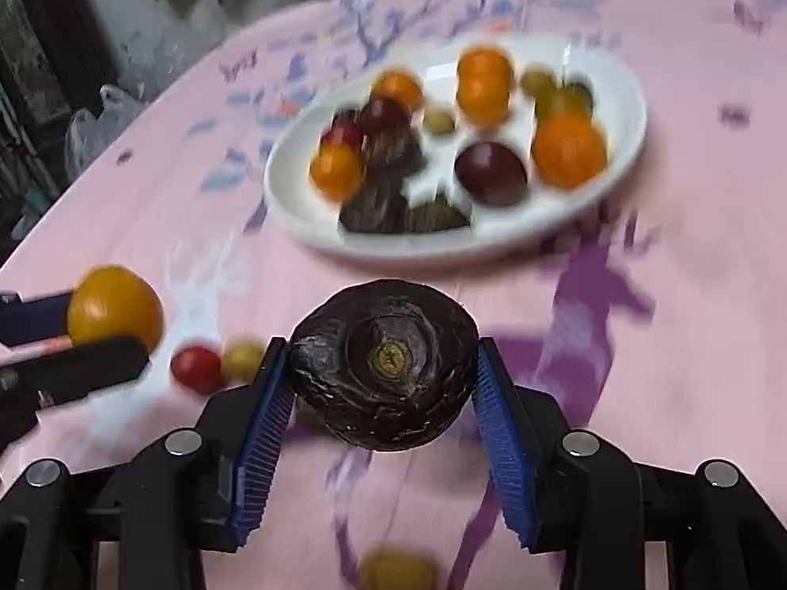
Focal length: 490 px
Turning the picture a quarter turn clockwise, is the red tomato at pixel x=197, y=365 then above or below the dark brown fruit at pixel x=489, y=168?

Above.

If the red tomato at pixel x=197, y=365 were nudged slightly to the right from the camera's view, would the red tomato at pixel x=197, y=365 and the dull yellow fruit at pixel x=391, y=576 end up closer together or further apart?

Closer together.

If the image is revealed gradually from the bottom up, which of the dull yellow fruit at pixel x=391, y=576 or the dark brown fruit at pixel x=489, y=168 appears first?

The dull yellow fruit.

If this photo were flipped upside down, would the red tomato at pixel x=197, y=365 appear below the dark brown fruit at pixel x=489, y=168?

No.

